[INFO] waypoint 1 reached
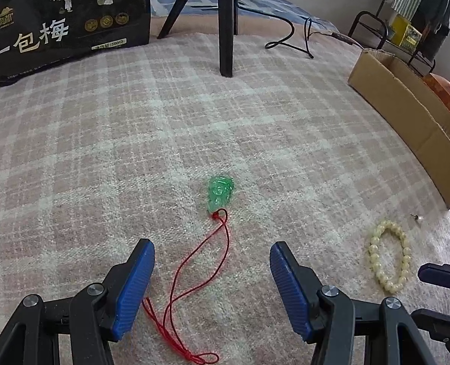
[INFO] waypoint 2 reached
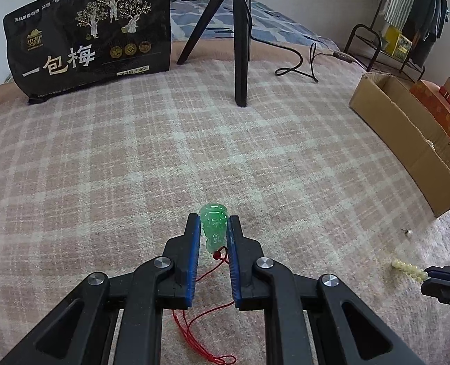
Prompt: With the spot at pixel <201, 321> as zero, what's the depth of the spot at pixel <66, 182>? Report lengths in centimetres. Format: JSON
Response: {"result_cm": 3.3}

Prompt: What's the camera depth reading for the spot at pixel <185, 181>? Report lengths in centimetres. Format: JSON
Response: {"result_cm": 17.9}

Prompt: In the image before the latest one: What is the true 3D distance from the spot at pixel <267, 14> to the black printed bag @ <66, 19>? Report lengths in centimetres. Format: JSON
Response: {"result_cm": 48.3}

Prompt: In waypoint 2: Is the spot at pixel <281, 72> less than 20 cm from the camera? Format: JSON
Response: {"result": false}

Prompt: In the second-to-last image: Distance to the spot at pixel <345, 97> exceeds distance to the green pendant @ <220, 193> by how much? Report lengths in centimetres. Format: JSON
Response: {"result_cm": 11.4}

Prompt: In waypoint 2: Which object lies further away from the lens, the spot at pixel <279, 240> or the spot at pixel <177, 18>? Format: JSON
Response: {"result": "spot at pixel <177, 18>"}

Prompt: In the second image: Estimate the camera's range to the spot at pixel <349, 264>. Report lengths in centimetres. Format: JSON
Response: {"result_cm": 15.8}

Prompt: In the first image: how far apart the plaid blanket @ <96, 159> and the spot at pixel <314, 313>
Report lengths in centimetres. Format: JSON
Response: {"result_cm": 16.4}

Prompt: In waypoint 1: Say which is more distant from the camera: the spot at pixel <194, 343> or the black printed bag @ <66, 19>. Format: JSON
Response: {"result": "black printed bag @ <66, 19>"}

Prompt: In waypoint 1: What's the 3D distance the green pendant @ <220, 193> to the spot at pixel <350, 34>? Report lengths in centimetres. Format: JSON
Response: {"result_cm": 209.5}

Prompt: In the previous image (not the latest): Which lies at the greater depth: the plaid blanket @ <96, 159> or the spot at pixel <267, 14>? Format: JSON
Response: {"result": "spot at pixel <267, 14>"}

